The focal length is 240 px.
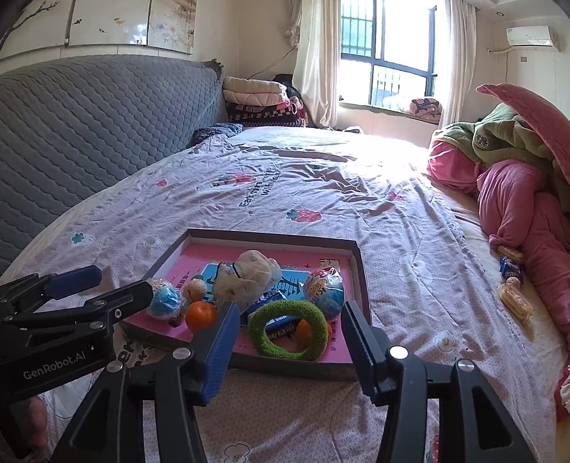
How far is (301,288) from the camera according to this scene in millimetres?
325

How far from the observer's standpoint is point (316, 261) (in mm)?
377

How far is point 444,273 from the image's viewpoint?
35.0cm

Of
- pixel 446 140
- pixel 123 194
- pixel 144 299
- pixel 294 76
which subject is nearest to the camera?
pixel 144 299

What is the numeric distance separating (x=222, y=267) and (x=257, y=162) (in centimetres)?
60.4

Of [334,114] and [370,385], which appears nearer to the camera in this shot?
[370,385]

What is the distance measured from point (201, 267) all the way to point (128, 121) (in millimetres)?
864

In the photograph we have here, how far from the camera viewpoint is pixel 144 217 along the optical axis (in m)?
0.487

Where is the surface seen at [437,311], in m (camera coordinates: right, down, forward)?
(0.218, 0.111, 0.277)

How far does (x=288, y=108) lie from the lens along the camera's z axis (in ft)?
5.790

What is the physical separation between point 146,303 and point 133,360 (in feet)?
0.493

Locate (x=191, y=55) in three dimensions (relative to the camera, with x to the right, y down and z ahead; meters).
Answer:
(-0.753, -1.423, 1.417)

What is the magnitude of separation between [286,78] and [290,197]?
7.848 feet

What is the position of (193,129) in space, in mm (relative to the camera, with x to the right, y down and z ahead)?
(-553, -620, 1277)

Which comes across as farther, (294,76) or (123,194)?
(294,76)

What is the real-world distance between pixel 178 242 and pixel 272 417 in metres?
0.316

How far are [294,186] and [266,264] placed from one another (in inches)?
16.21

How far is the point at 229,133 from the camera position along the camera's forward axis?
135.6 centimetres

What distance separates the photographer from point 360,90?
281.5cm

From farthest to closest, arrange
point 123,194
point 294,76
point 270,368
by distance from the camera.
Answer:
point 294,76 > point 123,194 > point 270,368

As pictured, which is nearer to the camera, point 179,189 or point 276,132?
point 179,189

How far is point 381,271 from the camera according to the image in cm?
35.6

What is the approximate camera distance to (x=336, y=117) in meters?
2.435
